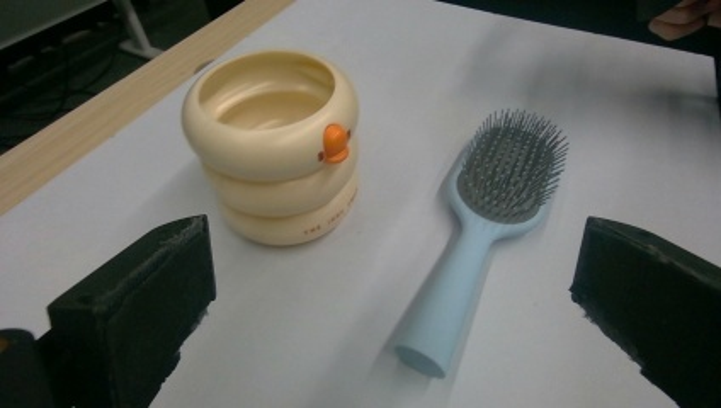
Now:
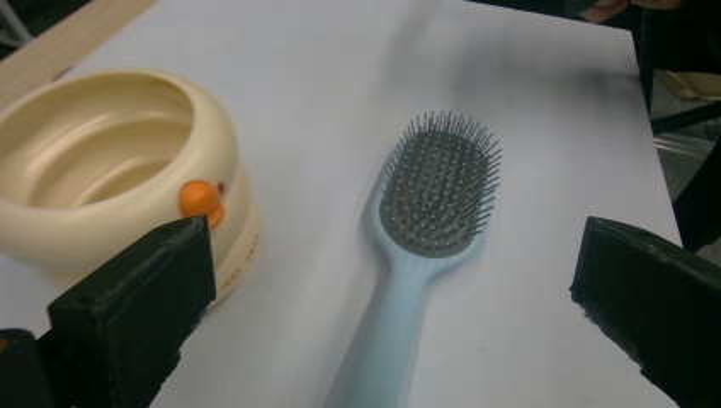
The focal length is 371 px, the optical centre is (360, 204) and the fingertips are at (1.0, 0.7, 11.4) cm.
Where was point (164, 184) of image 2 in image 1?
[310, 125]
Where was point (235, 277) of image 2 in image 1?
[338, 217]
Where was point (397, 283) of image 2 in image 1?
[466, 240]
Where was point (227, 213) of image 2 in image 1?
[349, 154]
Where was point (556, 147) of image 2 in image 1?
[623, 150]
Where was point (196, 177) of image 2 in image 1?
[335, 122]
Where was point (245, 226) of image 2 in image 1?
[351, 178]
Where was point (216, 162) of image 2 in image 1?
[347, 116]
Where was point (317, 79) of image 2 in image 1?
[407, 77]
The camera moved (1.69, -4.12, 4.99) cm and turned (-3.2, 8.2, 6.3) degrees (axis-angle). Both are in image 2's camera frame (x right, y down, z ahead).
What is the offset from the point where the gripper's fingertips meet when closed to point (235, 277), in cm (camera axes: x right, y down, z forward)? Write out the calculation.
Match in image 1: (338, 217)
Lens distortion: small
With the camera's turn undone = (338, 217) rotated by (3.2, -8.2, -6.3) degrees = (284, 202)
Parallax in y = 202 − 277 = -75 px
Pixels from centre = 202 − 204 = -2 px
Depth = (focal length × move down − pixels from centre × move ahead) / parallax = (371 × (-4.12) − (-2) × 4.99) / (-75) = (-1528.52 − (-9.98)) / (-75) = -1518.54 / (-75) = 20.2 cm
Right of the camera = (x − centre x) × depth / focal length = (235 − 360) × 20.2 / 371 = -6.8 cm
Down from the camera = (y − centre y) × depth / focal length = (277 − 204) × 20.2 / 371 = 4.0 cm
Offset = (right, down, depth) − fingertips = (-6.8, 4.0, 20.2) − (1.0, 0.7, 11.4) = (-7.8, 3.3, 8.8) cm
Is that point where the fingertips would close? no
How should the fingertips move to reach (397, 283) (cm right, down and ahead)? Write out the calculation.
Match in image 1: (466, 240)
Lens distortion: small
With the camera's turn undone = (466, 240) rotated by (3.2, -8.2, -6.3) degrees = (412, 210)
Parallax in y = 210 − 283 = -73 px
Pixels from centre = 210 − 204 = 6 px
Depth = (focal length × move down − pixels from centre × move ahead) / parallax = (371 × (-4.12) − 6 × 4.99) / (-73) = (-1528.52 − 29.94) / (-73) = -1558.46 / (-73) = 21.3 cm
Right of the camera = (x − centre x) × depth / focal length = (397 − 360) × 21.3 / 371 = 2.1 cm
Down from the camera = (y − centre y) × depth / focal length = (283 − 204) × 21.3 / 371 = 4.5 cm
Offset = (right, down, depth) − fingertips = (2.1, 4.5, 21.3) − (1.0, 0.7, 11.4) = (1.1, 3.8, 9.9) cm
Is that point where the fingertips would close? no
